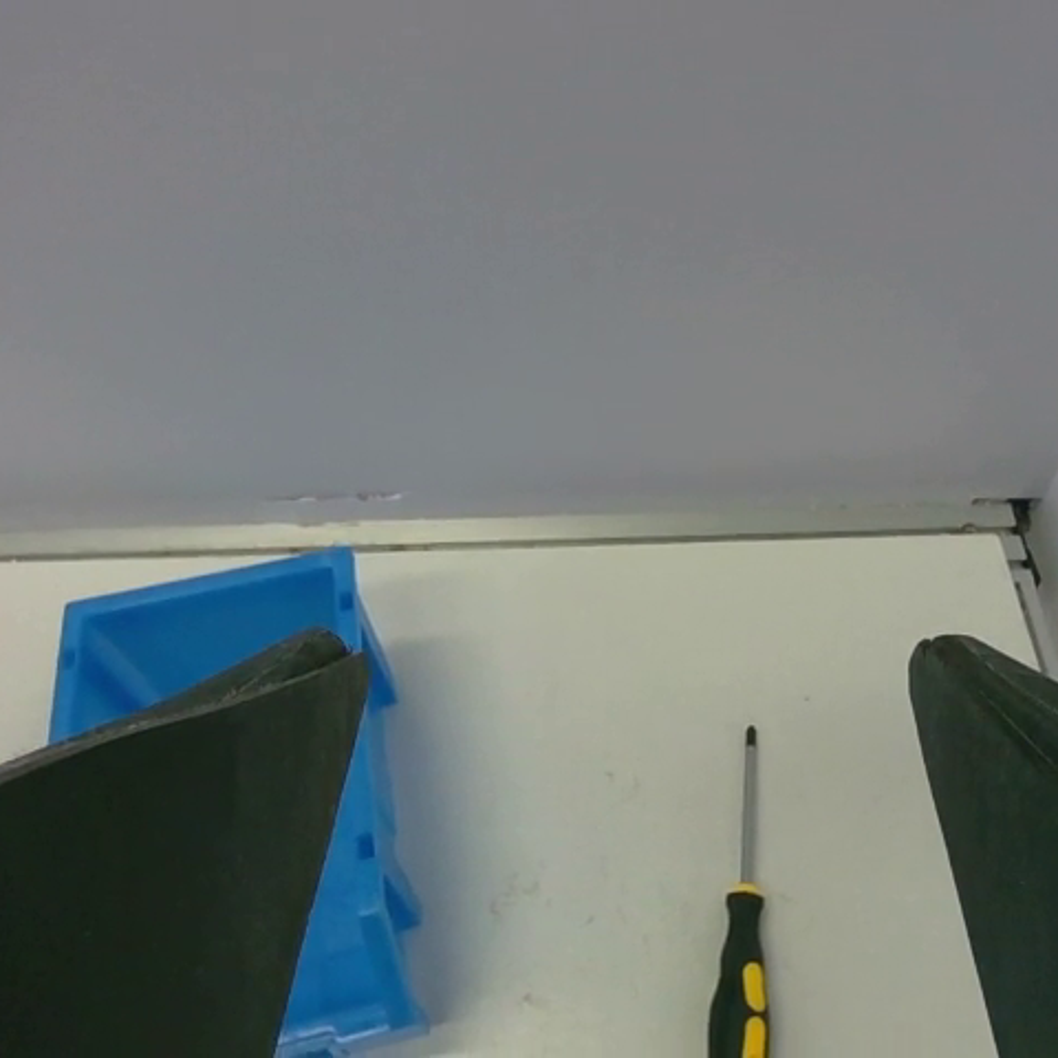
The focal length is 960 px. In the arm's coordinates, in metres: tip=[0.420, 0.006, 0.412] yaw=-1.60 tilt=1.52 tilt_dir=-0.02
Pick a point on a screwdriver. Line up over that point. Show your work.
Screwdriver: at (739, 1012)
Spot straight below the gripper: below the image
Error right in the image ≈ 0.045 m
Error up in the image ≈ 0.018 m
Image right, in the arm's axes = (cos(yaw), sin(yaw)) = (cos(-1.60), sin(-1.60)) = (-0.029, -1.000)
Image up, in the arm's axes = (-sin(yaw), cos(yaw)) = (1.000, -0.029)
Move = error right × image right + error up × image up = 0.045 × (-0.029, -1.000) + 0.018 × (1.000, -0.029) = (0.017, -0.046) m
Goal = tip + move = (0.420, 0.006) + (0.017, -0.046) = (0.437, -0.040) m
Distance to move = √(0.017² + (-0.046)²) = 0.049 m
Lined up before the move (within 0.02 m)? 0.049 ≥ 0.02, so no
